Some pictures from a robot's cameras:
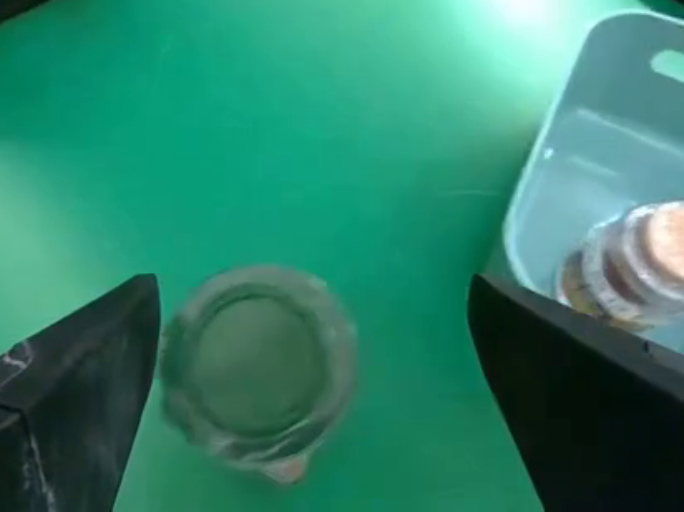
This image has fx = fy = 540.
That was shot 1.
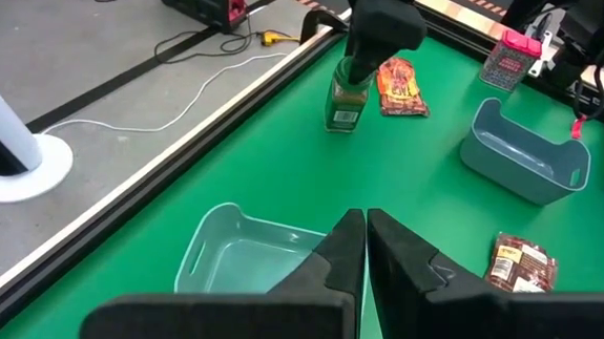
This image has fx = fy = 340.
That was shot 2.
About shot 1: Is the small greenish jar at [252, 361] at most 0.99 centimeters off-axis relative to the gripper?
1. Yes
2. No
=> 2
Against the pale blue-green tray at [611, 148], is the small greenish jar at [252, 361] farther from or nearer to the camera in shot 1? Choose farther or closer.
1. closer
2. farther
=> 1
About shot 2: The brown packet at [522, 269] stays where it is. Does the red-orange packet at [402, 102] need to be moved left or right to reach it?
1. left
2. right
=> 2
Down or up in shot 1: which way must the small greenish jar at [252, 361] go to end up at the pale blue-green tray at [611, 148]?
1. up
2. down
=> 1
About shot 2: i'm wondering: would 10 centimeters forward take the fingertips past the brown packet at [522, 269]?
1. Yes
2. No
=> 2
